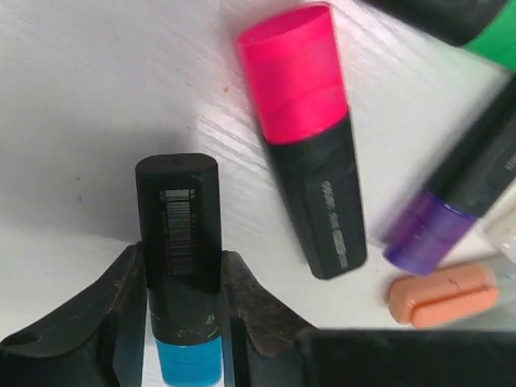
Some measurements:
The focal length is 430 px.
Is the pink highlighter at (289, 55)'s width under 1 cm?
no
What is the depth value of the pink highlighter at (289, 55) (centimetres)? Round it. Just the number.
11
